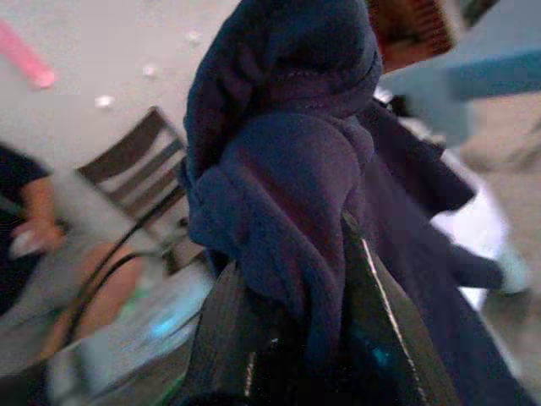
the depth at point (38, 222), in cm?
Approx. 93.1 centimetres

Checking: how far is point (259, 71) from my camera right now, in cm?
Approx. 7.7 centimetres

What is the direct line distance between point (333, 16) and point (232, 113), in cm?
Approx. 3.0 centimetres

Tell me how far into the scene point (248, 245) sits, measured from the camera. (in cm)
Approx. 6.1 centimetres

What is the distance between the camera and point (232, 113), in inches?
Approx. 3.2 inches

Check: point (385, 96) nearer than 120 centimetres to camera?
Yep

